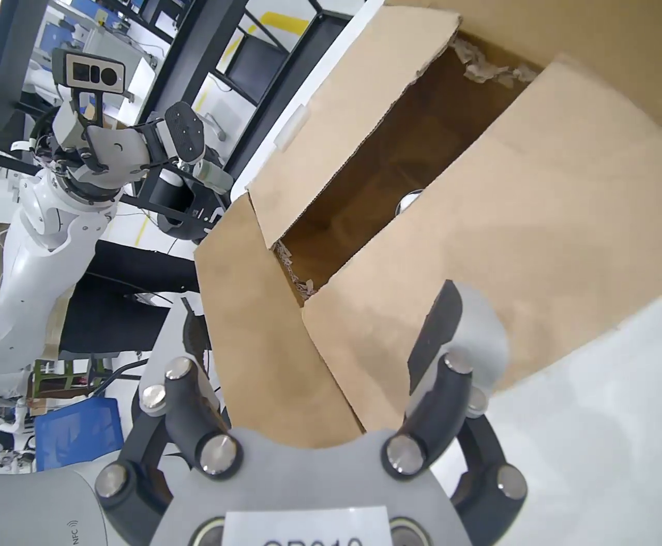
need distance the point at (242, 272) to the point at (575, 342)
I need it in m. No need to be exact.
0.27 meters.
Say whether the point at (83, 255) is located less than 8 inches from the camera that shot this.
No.
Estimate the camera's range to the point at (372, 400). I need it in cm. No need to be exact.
17 centimeters.
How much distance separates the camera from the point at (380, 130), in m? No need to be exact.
0.31 meters.
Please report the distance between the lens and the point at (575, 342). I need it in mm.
116 millimeters.
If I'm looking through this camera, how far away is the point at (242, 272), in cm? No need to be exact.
28 centimeters.
